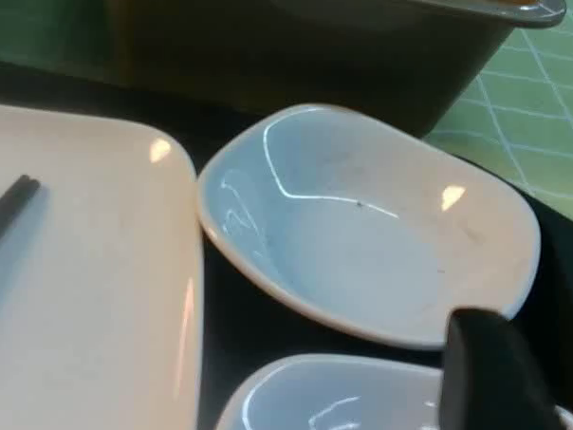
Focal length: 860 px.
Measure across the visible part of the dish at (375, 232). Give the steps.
Physical size ≈ 12.7 cm
Opposite edges: (213, 158), (522, 302)
Size in the image = sqrt((522 - 213)^2 + (302 - 158)^2) = 341 px
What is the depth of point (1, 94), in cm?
38.7
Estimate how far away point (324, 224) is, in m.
0.365
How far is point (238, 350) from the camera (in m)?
0.301
